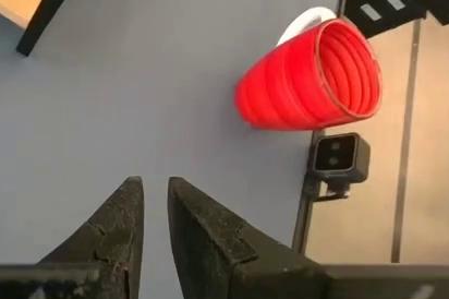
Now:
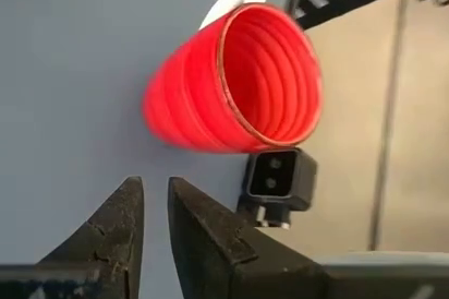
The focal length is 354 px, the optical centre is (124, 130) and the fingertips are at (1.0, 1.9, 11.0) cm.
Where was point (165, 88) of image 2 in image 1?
[265, 78]
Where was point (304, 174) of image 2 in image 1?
[362, 151]
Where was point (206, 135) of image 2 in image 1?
[300, 112]
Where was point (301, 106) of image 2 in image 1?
[366, 94]
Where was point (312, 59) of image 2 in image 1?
[373, 60]
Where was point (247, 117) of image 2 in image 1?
[336, 97]
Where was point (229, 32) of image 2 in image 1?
[321, 37]
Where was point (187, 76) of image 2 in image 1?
[288, 68]
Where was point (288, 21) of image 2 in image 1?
[357, 33]
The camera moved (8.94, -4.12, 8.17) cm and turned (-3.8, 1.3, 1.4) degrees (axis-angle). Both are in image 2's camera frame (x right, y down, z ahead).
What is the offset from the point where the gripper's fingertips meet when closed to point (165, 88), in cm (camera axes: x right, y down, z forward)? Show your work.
Same point in image 1: (265, 78)
Lens distortion: small
With the camera's turn undone = (265, 78) rotated by (3.8, -1.3, -1.4) degrees = (256, 51)
Parallax in x = 256 - 165 = 91 px
Pixels from centre = 256 - 124 = 132 px
Depth = (focal length × move right - pixels from centre × move ahead) / parallax = (354 × 8.94 - 132 × 8.17) / 91 = (3164.76 - 1078.44) / 91 = 2086.32 / 91 = 22.9 cm
Right of the camera = (x - centre x) × depth / focal length = (165 - 124) × 22.9 / 354 = 2.7 cm
Down from the camera = (y - centre y) × depth / focal length = (88 - 130) × 22.9 / 354 = -2.7 cm
Offset = (right, down, depth) - fingertips = (2.7, -2.7, 22.9) - (1.0, 1.9, 11.0) = (1.7, -4.6, 11.9) cm
Would closing now pinch that exact spot? no
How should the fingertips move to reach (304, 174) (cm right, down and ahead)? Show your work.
Same point in image 1: (362, 151)
Lens distortion: small
With the camera's turn undone = (362, 151) rotated by (3.8, -1.3, -1.4) degrees = (350, 122)
Parallax in y = 122 - 174 = -52 px
Pixels from centre = 122 - 130 = -8 px
Depth = (focal length × move down - pixels from centre × move ahead) / parallax = (354 × (-4.12) - (-8) × 8.17) / (-52) = (-1458.48 - (-65.36)) / (-52) = -1393.12 / (-52) = 26.8 cm
Right of the camera = (x - centre x) × depth / focal length = (304 - 124) × 26.8 / 354 = 13.6 cm
Down from the camera = (y - centre y) × depth / focal length = (174 - 130) × 26.8 / 354 = 3.3 cm
Offset = (right, down, depth) - fingertips = (13.6, 3.3, 26.8) - (1.0, 1.9, 11.0) = (12.6, 1.4, 15.8) cm
Would closing now pinch that exact spot? no
